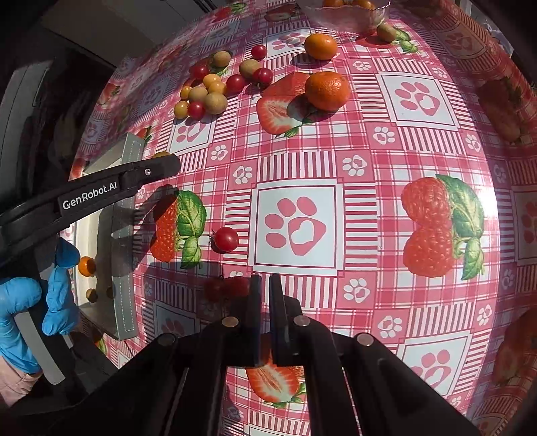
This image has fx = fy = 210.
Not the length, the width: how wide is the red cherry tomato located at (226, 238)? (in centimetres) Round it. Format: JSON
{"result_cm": 2}
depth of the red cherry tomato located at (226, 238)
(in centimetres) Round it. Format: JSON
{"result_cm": 17}
